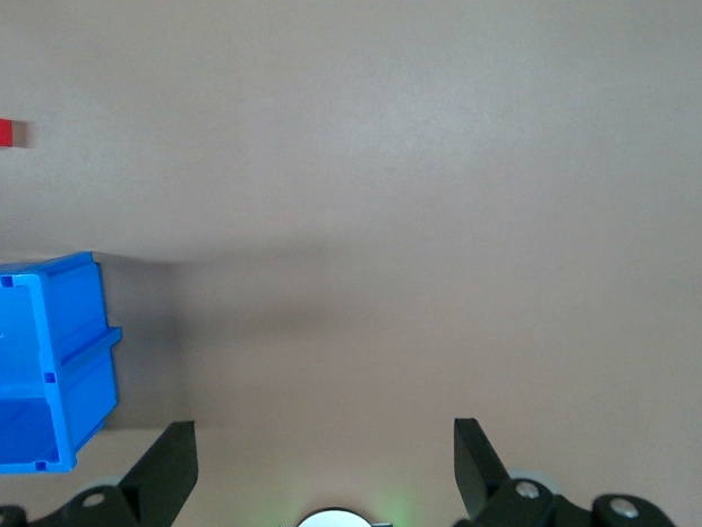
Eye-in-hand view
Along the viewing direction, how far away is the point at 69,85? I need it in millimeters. approx. 584 millimeters
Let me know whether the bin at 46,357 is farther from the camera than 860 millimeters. no
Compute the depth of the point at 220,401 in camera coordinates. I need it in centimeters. approx. 67.4 centimeters
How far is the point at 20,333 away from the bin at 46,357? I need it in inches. approx. 8.1 inches
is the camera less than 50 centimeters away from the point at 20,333 no
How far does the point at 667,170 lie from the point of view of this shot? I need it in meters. approx. 0.602 meters
